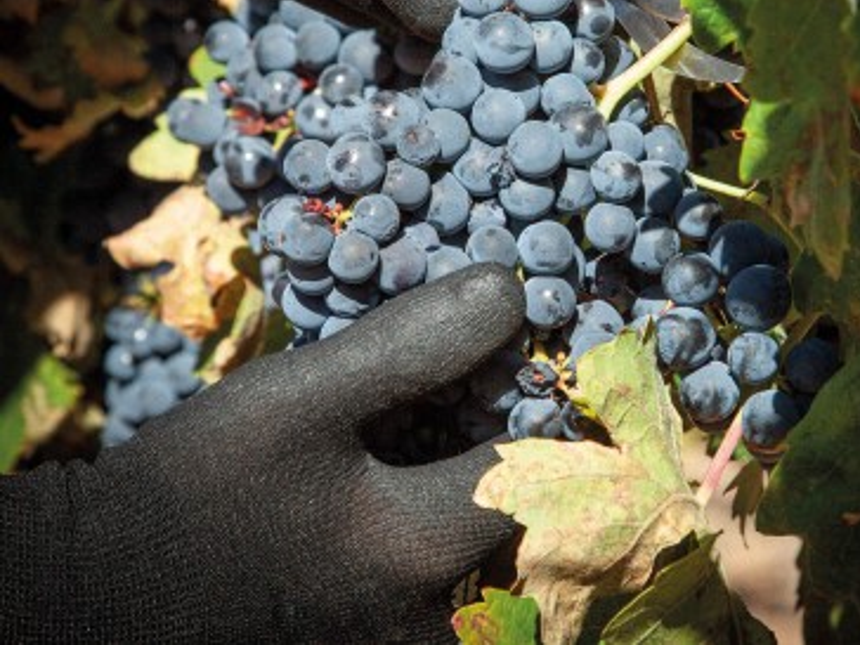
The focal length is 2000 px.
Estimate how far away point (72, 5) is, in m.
0.652
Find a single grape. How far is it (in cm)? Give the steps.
Location: (745, 249)
Edge pixels: (709, 249), (785, 249)
Size in pixels = 785 − 709 = 76 px
Physical size ≈ 1.7 cm
Depth = focal length × physical size ÷ size in pixels = 2000 × 1.7 ÷ 76 = 44.7 cm
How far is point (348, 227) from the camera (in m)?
0.454
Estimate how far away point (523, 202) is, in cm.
45.0
